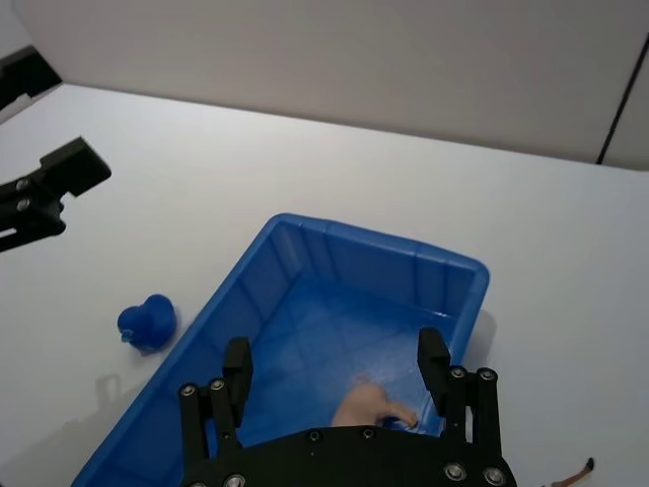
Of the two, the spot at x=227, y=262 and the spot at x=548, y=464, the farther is the spot at x=227, y=262.
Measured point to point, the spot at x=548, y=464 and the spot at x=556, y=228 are 20 centimetres apart.
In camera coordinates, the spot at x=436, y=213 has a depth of 40 centimetres.
